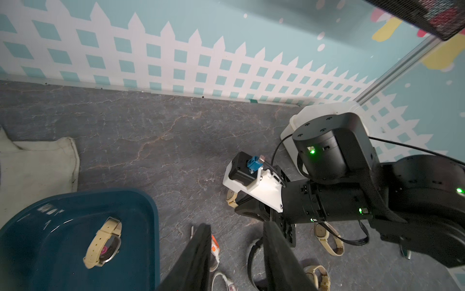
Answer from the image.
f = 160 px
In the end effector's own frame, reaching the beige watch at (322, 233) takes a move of 20 centimetres right, 26 centimetres down and 18 centimetres forward.
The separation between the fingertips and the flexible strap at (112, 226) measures 22 centimetres.
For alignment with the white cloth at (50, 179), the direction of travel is left.
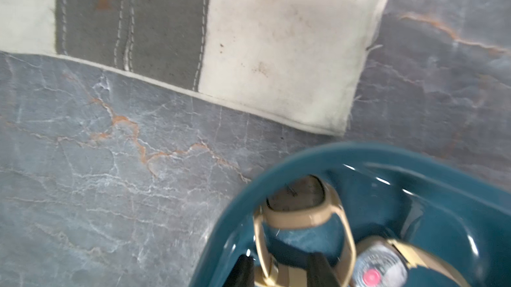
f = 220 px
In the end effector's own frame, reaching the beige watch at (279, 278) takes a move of 0 centimetres right, 3 centimetres down and 2 centimetres forward.
